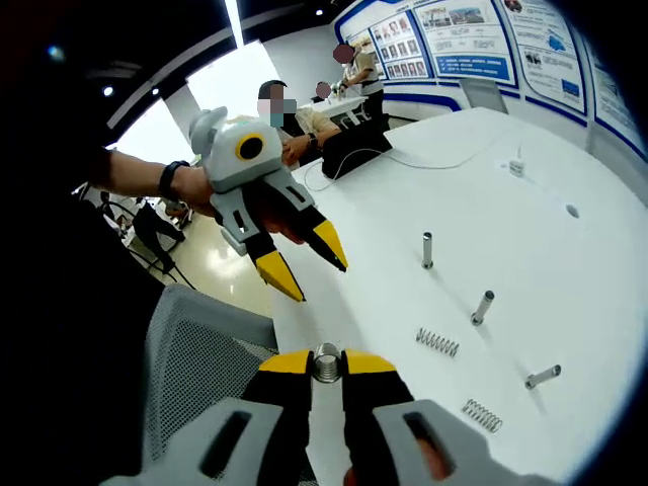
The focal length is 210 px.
Operator: Is the surface at 349,99 in front of the surface at 189,230, as seen from the camera?
Robot: Yes.
Operator: Is the surface at 302,83 in front of the surface at 192,240, as seen from the camera?
Robot: No.
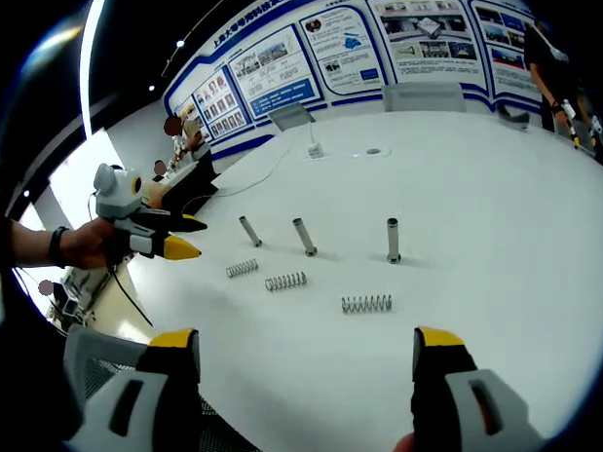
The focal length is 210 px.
Operator: Is the surface at 389,232 in front of the surface at 164,273, as seen from the camera?
Robot: Yes.
Operator: Is the surface at 352,148 in front of the surface at 150,254, as seen from the camera?
Robot: No.
